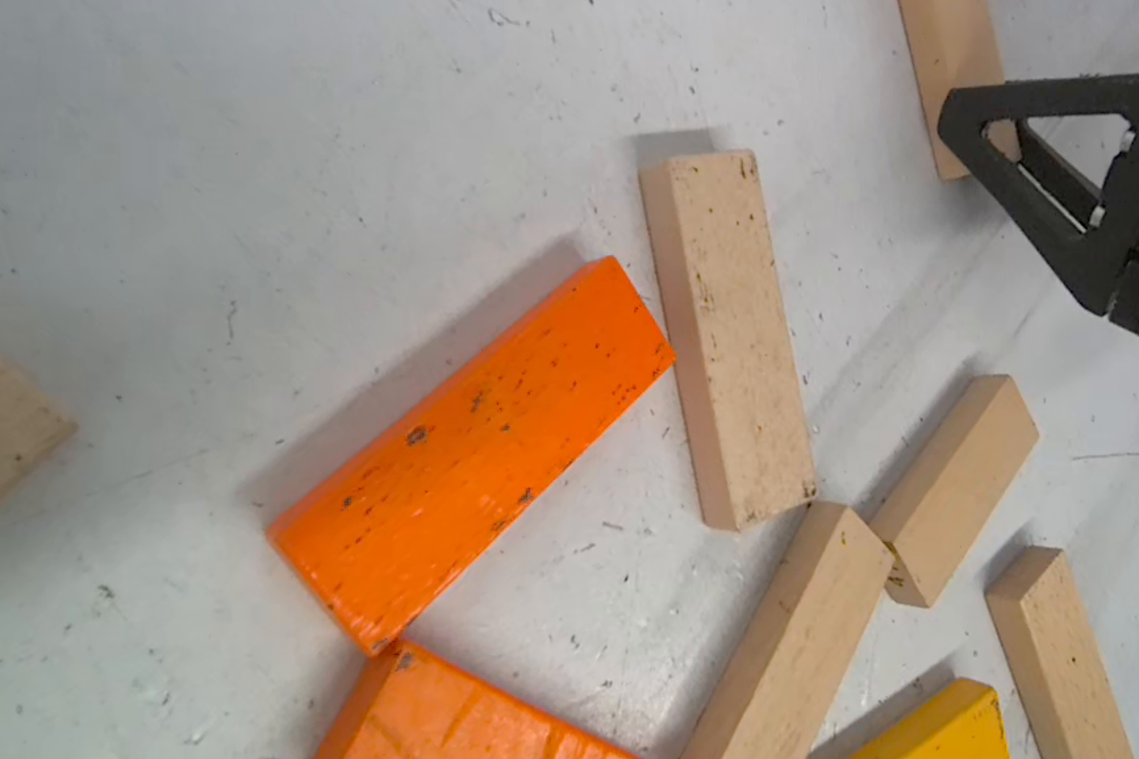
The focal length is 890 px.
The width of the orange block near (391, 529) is 1.2 inches.
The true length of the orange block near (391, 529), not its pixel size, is 3.5 inches.
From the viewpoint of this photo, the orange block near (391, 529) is 6.7 inches away.
